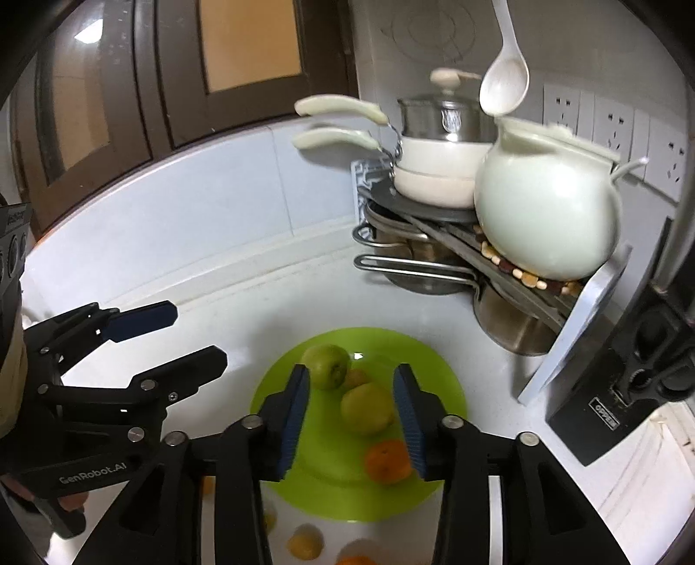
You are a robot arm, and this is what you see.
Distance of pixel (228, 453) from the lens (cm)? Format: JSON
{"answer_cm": 5.9}
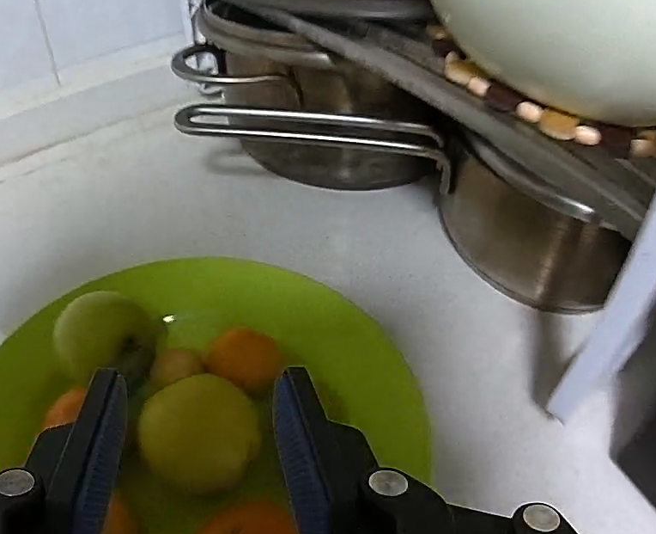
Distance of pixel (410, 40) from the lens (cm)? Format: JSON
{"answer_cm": 25.1}
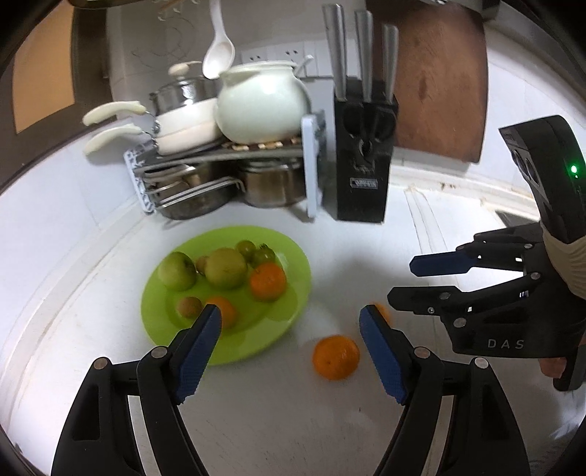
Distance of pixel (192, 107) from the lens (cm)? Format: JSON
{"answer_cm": 31.9}
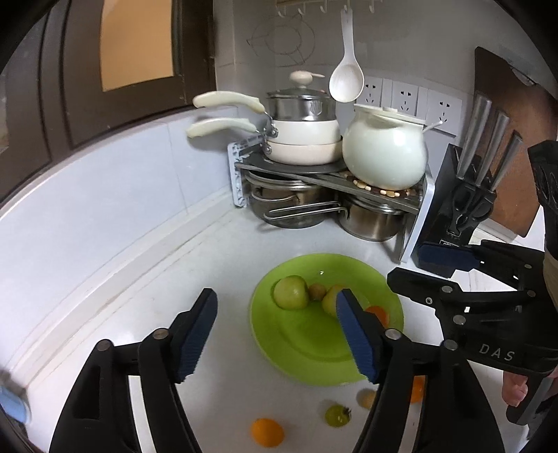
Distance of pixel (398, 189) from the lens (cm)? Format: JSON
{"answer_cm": 30.5}
